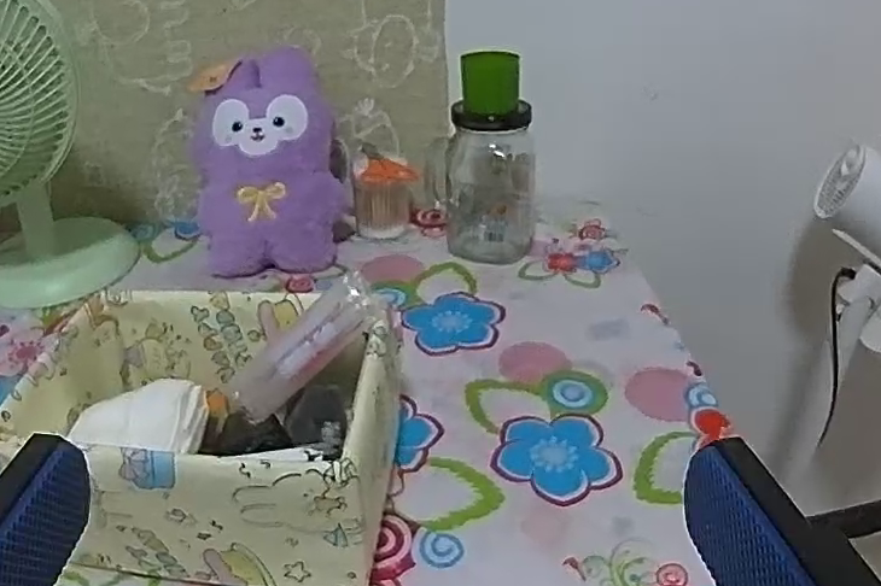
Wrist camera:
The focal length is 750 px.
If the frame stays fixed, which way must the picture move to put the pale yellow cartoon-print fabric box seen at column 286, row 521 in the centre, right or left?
Right
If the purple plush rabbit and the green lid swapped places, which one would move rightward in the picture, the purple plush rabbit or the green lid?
The purple plush rabbit
